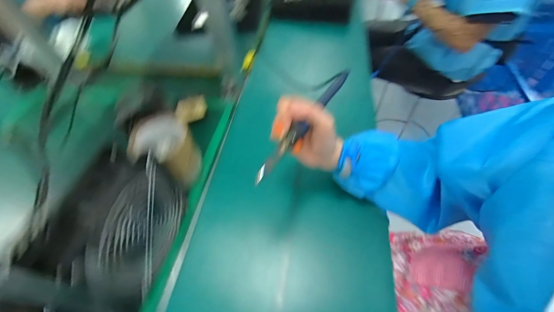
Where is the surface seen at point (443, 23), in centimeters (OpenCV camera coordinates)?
(48.2, -38.5, 71.5)

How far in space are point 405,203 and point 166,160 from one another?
1.190 ft

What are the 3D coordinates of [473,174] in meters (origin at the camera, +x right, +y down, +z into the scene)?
(0.233, 0.021, 0.292)

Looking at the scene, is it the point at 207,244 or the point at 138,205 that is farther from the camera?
the point at 207,244

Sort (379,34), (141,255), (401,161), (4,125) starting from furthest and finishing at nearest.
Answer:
(379,34), (4,125), (401,161), (141,255)

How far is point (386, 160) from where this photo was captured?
14.08 inches

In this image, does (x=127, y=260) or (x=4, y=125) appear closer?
(x=127, y=260)

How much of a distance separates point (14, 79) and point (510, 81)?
1.782 m

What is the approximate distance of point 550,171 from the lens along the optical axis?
0.216 meters

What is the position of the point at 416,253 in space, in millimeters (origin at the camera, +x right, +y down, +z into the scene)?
(252, 176, 445)

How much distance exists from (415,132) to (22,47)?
159.5 centimetres

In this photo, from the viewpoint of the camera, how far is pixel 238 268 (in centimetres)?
71.4

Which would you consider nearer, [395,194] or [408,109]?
[395,194]

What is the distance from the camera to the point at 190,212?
1.306 feet

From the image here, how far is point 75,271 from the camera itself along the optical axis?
0.212m

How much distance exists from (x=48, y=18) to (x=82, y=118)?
1.527 ft

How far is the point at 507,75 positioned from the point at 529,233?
1.245 meters

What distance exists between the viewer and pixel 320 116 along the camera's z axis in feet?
1.039

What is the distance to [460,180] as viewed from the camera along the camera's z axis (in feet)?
1.016

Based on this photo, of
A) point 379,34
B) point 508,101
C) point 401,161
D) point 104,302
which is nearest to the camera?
point 104,302

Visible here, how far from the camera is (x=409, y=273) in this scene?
43.0cm

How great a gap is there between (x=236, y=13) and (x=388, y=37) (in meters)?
0.566

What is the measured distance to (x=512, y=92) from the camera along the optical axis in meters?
1.153
